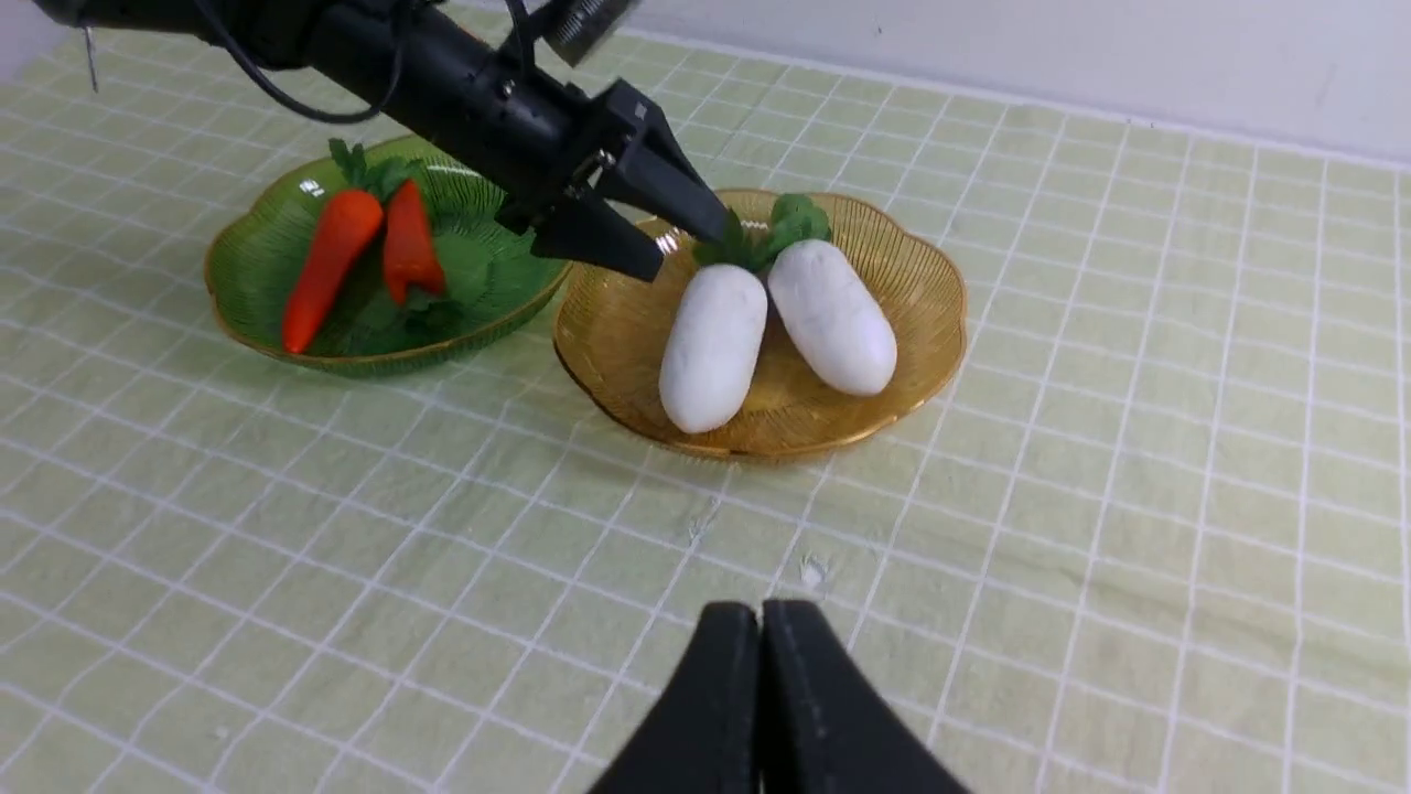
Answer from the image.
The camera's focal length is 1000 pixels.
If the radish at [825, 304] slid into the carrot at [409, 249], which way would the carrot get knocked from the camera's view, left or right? Left
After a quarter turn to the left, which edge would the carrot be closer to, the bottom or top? Bottom
